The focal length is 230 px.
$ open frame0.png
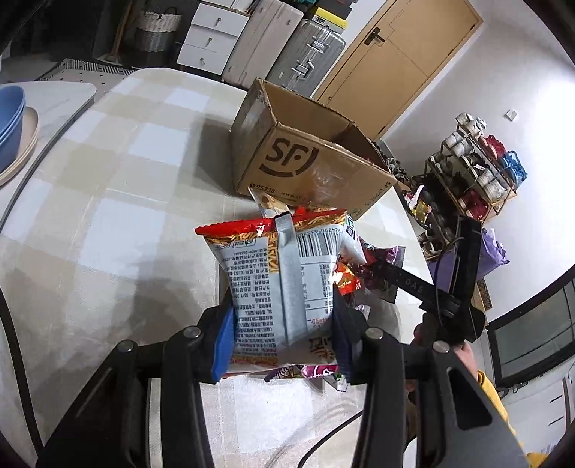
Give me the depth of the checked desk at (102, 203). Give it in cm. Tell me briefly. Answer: Around 19.0 centimetres.
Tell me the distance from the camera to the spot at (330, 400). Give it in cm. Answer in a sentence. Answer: That's 20.0 centimetres.
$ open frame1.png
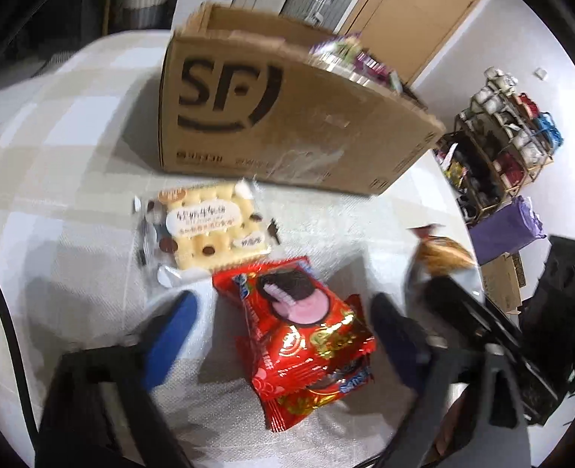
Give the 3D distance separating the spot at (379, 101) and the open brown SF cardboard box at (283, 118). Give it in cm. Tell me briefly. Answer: Roughly 5.9 centimetres in a straight line.
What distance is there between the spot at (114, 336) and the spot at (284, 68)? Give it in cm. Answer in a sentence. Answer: The distance is about 16.5 centimetres.
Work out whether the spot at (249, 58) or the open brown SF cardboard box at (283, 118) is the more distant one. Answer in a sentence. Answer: My answer is the open brown SF cardboard box at (283, 118).
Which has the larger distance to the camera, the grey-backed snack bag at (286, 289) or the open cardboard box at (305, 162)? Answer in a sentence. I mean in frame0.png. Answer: The open cardboard box is farther.
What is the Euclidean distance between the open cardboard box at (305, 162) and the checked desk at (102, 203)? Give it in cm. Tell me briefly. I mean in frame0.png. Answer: roughly 24.1 centimetres
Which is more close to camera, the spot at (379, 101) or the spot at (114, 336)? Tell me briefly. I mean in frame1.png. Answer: Going with the spot at (114, 336).
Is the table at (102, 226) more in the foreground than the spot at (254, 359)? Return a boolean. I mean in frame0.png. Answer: false
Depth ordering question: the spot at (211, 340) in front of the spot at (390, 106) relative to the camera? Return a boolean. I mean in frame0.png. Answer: true
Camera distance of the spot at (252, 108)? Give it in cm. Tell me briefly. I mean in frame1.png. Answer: Maybe 10.9 centimetres.
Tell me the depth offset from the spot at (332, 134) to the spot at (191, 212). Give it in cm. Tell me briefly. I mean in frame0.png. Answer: Something like -17.7 centimetres.
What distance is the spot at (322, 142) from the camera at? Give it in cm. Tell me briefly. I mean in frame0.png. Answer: Close to 25.0 centimetres.
